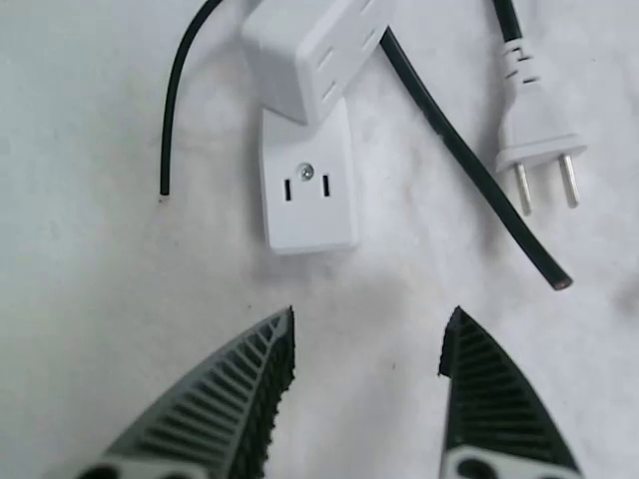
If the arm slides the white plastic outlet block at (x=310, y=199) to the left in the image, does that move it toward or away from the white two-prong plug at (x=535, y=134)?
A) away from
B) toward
A) away from
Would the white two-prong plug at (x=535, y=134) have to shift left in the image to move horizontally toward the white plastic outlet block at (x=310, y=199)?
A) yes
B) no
A) yes
